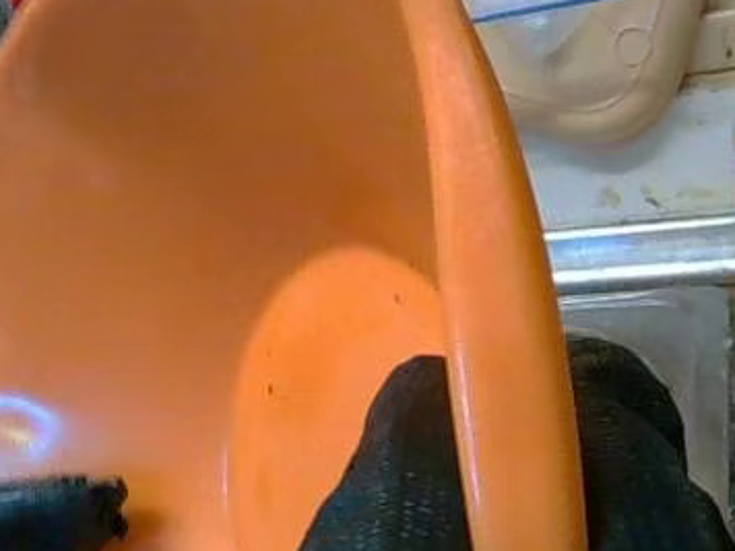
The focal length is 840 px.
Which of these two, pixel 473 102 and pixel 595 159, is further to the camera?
pixel 595 159

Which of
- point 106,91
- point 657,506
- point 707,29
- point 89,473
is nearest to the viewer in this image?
point 657,506

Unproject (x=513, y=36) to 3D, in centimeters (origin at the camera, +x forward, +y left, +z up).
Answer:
(50.4, -8.9, 14.6)

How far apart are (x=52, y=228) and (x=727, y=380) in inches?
12.41

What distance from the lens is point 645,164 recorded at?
51.9 cm

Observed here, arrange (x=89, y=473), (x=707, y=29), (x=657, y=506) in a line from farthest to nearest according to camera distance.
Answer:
(x=707, y=29)
(x=89, y=473)
(x=657, y=506)

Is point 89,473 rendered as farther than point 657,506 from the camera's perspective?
Yes

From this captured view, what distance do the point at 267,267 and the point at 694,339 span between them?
30.8 centimetres

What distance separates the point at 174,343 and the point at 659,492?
162 mm

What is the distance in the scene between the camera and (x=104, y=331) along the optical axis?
0.21 m

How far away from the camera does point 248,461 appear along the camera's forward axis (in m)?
0.20

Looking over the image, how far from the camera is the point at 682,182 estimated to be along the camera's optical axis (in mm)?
514

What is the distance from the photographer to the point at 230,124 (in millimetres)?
171

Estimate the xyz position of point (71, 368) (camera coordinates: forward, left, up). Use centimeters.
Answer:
(21.6, 7.5, -2.4)

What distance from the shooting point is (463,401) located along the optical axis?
0.06 metres

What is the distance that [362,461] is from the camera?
7.2 centimetres

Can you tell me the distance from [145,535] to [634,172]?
0.41 meters

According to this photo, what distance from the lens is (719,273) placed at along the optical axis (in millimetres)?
479

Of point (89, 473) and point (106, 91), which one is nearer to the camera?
point (106, 91)

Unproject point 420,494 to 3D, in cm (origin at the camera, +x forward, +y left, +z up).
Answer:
(6.5, -0.4, -1.7)

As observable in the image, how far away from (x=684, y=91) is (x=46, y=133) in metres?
0.41

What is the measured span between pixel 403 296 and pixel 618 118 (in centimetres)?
37.9

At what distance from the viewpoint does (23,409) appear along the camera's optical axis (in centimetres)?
21.8
